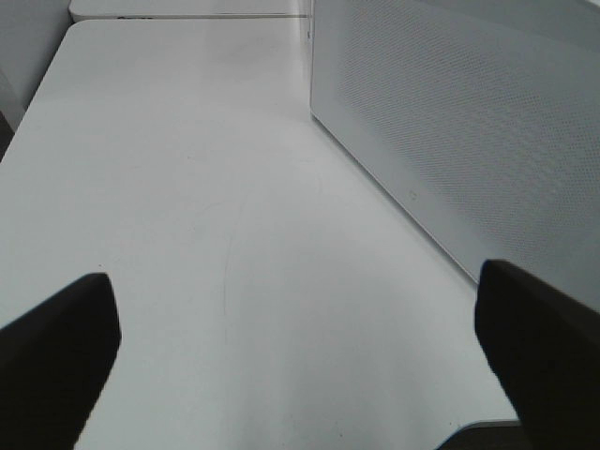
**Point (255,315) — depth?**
The distance between the lens and point (255,315) is 38.1cm.

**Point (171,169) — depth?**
The distance between the lens and point (171,169) is 49.2cm.

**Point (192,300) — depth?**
The distance between the lens and point (192,300) is 39.0cm.

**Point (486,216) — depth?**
The distance between the lens and point (486,216) is 35.3cm.

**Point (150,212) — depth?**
The distance between the lens and point (150,212) is 45.3cm.

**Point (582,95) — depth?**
The distance between the lens and point (582,95) is 25.1cm.

